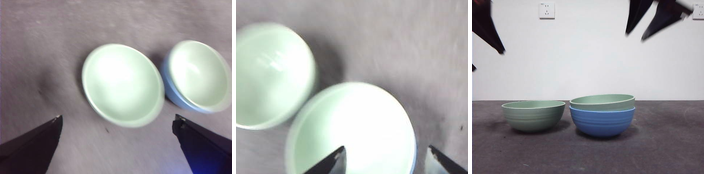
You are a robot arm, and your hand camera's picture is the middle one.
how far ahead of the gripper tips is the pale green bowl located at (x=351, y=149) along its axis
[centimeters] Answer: Roughly 17.3 centimeters.
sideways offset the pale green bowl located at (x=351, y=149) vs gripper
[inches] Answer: Left by 1.7 inches.
